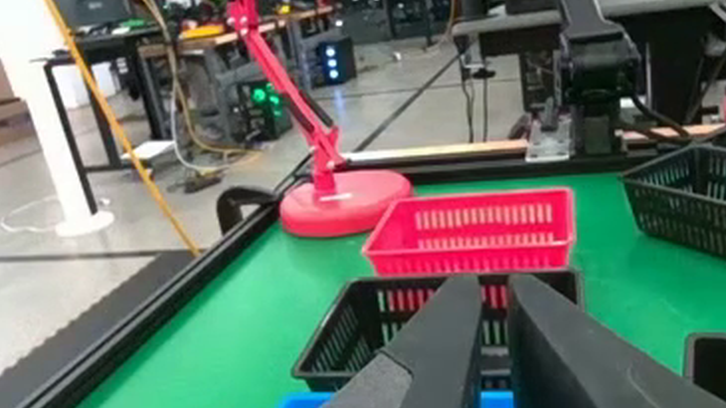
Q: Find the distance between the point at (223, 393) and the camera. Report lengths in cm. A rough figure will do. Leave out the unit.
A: 44
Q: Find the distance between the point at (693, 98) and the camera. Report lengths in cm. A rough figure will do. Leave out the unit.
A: 98
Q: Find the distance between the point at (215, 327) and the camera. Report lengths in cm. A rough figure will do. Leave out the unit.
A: 54
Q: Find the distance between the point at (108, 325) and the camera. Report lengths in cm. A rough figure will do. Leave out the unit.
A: 245
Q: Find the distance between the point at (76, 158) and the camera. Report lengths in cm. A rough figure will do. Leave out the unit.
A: 363
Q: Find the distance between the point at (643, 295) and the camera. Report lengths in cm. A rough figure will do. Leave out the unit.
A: 45
